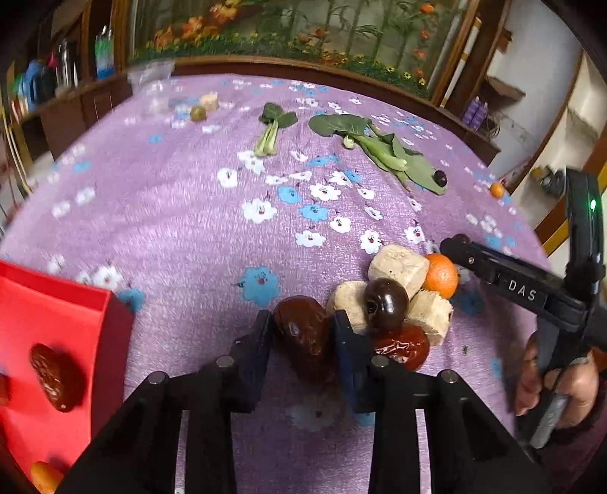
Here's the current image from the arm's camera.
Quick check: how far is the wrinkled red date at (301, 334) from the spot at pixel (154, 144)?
Around 26.5 centimeters.
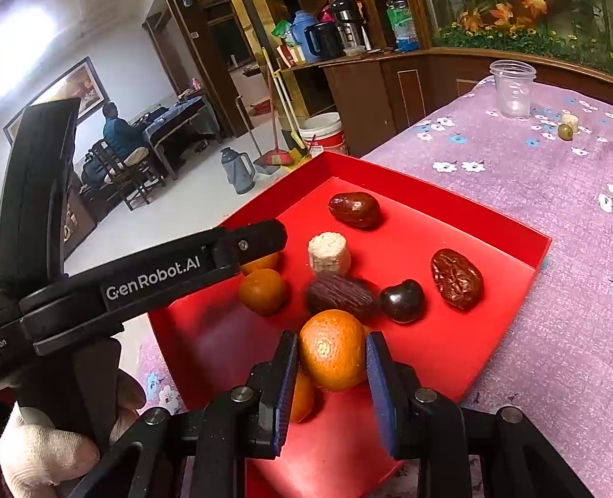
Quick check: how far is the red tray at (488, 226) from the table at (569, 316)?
Around 9.0 centimeters.
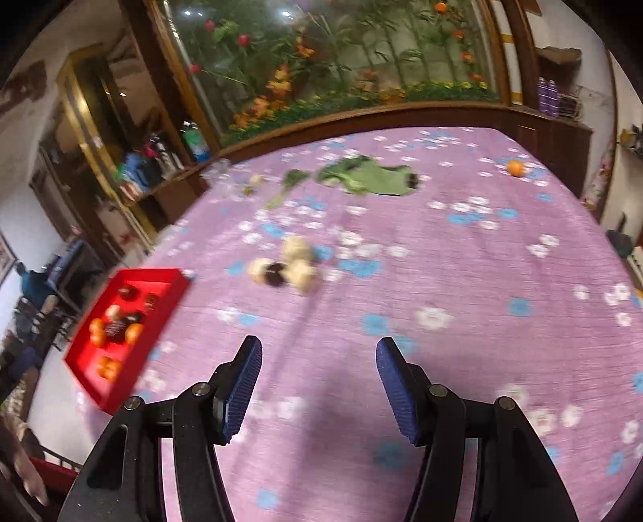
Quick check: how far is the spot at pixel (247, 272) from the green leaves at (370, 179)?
Around 24.5 centimeters.
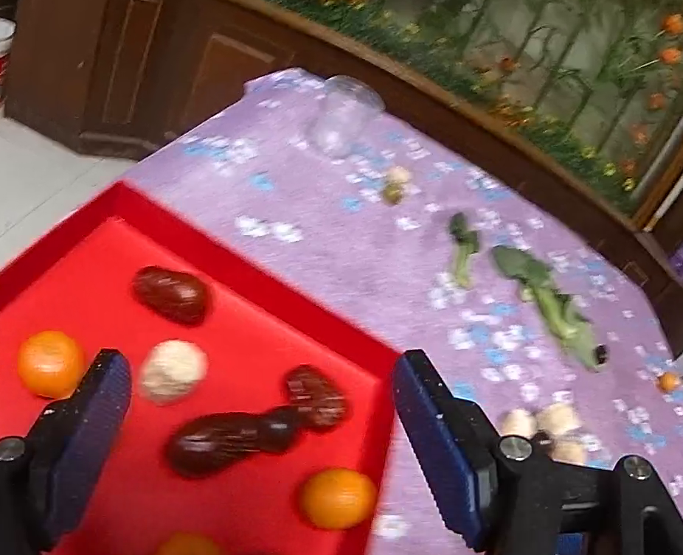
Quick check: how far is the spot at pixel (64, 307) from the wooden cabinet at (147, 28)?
Around 136.8 centimeters.
